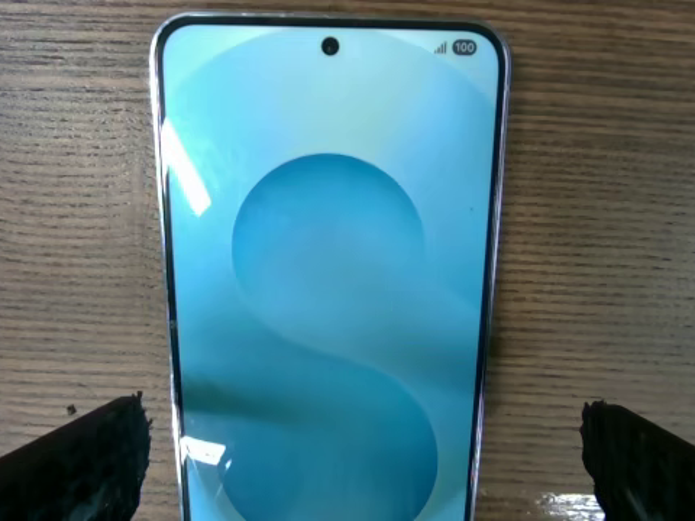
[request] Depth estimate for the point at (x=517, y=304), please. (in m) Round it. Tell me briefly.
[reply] The z-distance from the camera to the point at (x=517, y=304) is 0.11 meters.
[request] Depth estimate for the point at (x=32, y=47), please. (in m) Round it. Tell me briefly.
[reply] The z-distance from the camera to the point at (x=32, y=47) is 0.10 meters.
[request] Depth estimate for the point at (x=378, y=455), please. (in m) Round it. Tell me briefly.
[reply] The z-distance from the camera to the point at (x=378, y=455) is 0.11 meters.
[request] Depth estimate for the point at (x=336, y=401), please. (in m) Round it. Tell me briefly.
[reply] The z-distance from the camera to the point at (x=336, y=401) is 0.11 meters.
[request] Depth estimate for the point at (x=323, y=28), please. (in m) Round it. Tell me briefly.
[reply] The z-distance from the camera to the point at (x=323, y=28) is 0.09 meters.
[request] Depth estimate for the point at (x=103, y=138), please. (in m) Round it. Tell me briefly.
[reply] The z-distance from the camera to the point at (x=103, y=138) is 0.11 meters.
